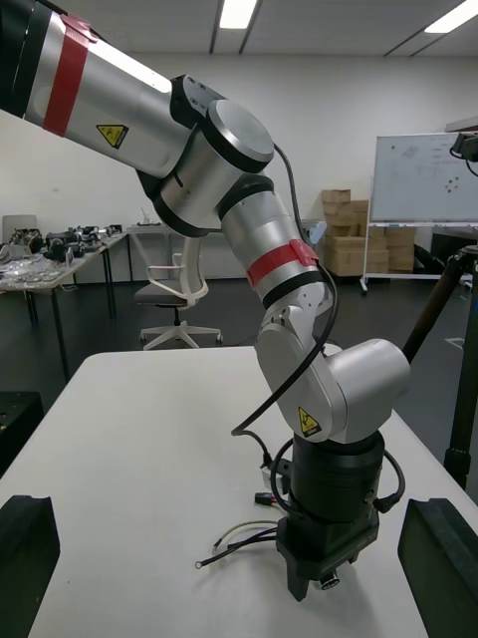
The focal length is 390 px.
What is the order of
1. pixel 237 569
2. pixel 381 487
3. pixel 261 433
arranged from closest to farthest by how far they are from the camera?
pixel 237 569, pixel 381 487, pixel 261 433

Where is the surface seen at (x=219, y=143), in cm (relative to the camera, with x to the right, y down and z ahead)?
(-1.3, -16.9, 37.2)

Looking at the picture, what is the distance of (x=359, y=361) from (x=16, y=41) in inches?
15.40

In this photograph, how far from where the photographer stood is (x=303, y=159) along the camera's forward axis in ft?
15.591

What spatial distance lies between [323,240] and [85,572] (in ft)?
16.805

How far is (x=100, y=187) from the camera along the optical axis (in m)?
4.641

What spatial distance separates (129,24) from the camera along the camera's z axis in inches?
145.31

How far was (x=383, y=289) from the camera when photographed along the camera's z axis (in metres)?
4.778

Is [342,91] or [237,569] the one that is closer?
[237,569]

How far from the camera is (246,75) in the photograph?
14.578ft

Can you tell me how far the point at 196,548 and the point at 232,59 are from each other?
507.0 cm

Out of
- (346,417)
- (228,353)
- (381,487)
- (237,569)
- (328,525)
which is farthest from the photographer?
(228,353)

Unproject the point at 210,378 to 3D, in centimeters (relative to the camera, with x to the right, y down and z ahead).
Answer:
(-5.7, 14.5, 97.8)

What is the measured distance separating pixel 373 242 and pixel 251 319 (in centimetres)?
200.0

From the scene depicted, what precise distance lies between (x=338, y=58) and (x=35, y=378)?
15.208 feet

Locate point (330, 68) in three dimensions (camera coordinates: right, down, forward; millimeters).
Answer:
(1118, -2914, 4484)

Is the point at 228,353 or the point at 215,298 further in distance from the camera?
the point at 215,298

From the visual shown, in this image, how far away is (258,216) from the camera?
40.2 cm

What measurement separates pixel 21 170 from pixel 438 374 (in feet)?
15.671

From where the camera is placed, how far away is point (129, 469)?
2.162ft

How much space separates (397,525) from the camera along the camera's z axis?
53.0 cm

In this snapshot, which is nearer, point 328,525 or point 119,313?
point 328,525

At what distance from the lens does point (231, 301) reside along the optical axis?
4.381 m
